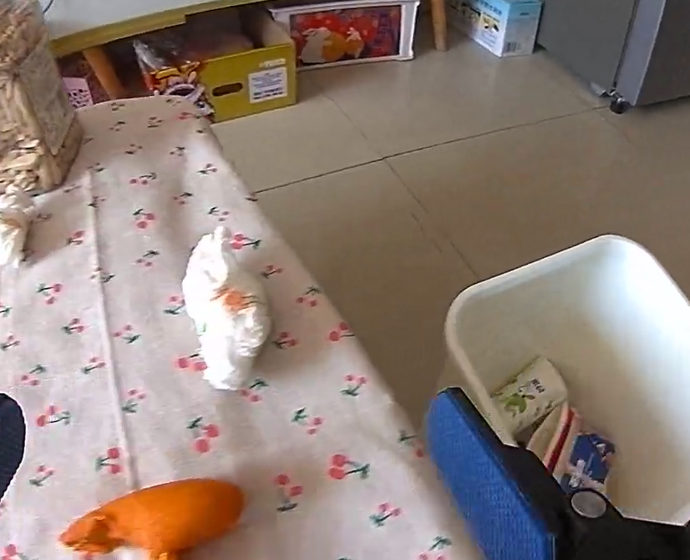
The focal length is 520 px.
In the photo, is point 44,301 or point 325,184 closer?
point 44,301

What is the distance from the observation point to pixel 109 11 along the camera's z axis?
725 mm

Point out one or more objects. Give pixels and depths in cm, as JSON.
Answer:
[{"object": "orange peel", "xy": [166, 528], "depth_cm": 17.4}, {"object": "white crumpled tissue", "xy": [229, 311], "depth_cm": 24.3}]

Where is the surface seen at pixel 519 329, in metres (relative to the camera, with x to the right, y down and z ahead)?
(0.149, 0.042, 0.419)

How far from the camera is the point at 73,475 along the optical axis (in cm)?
20.1

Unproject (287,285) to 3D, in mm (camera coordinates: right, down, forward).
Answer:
(-32, 3, 291)

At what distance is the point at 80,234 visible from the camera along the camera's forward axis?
294mm

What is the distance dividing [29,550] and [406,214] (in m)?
0.693

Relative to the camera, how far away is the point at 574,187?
868 millimetres

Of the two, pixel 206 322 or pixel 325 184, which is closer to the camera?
pixel 206 322

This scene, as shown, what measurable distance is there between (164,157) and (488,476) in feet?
1.094

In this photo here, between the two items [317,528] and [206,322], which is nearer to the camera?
[317,528]

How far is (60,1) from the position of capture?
2.186ft

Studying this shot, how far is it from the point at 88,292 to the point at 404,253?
1.735ft

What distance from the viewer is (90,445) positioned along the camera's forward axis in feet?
0.694

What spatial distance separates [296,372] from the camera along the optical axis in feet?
0.838

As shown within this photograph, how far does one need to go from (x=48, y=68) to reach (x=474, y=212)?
65.7 cm

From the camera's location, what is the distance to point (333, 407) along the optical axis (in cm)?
24.4
